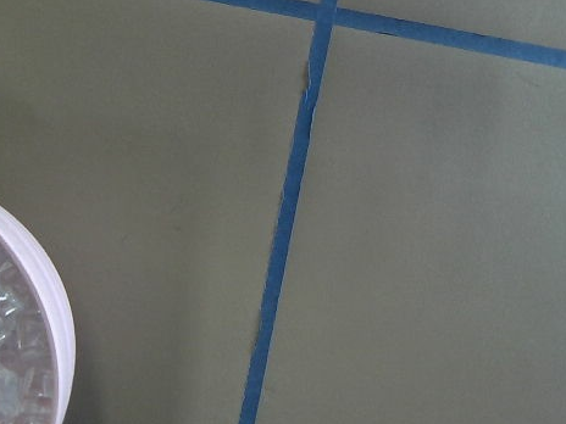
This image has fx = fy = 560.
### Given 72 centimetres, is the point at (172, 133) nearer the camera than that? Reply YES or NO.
YES

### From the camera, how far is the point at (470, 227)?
33.8 centimetres

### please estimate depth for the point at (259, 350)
34.4 centimetres

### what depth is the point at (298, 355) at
34.4 centimetres

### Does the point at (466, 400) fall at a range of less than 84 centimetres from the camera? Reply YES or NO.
YES

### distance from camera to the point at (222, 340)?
34.4 centimetres

